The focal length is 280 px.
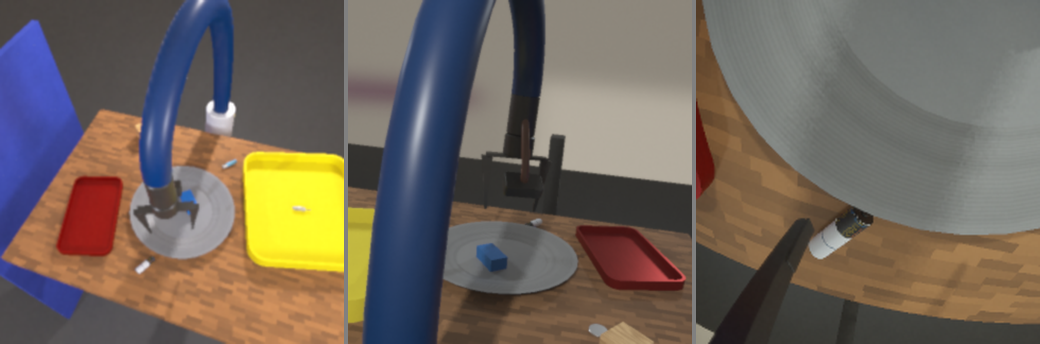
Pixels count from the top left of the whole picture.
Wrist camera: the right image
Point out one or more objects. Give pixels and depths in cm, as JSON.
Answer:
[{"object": "battery", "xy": [840, 232], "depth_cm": 15.9}]

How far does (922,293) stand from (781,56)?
0.609ft

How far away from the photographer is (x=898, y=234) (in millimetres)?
171

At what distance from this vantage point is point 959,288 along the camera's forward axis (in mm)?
195

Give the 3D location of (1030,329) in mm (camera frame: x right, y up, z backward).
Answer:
(1294, -1445, -1930)

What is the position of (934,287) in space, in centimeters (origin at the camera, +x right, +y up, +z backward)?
(4.5, -8.7, -19.8)

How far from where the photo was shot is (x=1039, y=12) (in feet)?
0.277

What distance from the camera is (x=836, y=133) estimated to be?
12.7 cm

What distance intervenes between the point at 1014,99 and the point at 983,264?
11.9 cm

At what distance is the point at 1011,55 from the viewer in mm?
97

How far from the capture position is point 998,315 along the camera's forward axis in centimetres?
21.4

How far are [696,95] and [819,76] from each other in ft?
0.294

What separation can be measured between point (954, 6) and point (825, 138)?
7.8 centimetres

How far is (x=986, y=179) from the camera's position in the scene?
0.125 meters

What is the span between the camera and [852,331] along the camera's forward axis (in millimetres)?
1169
